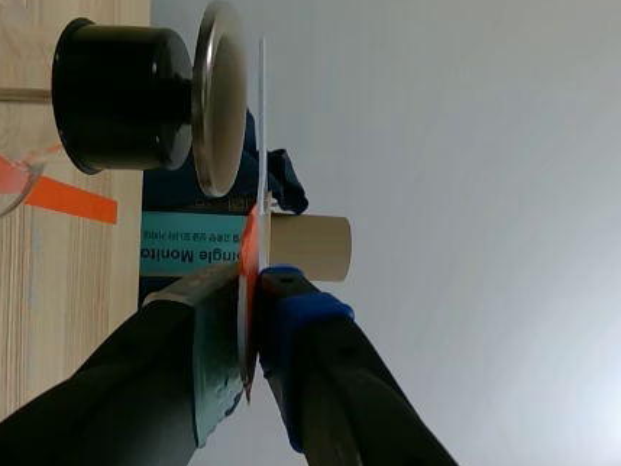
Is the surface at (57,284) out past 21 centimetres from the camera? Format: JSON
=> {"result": true}
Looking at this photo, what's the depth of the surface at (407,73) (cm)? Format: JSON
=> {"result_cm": 102.7}
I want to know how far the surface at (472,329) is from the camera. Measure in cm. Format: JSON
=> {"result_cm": 138.2}
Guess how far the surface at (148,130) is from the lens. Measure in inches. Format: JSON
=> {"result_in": 5.6}
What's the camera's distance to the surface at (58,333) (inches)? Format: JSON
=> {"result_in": 14.9}
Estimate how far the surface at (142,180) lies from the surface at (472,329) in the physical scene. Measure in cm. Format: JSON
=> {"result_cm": 104.9}
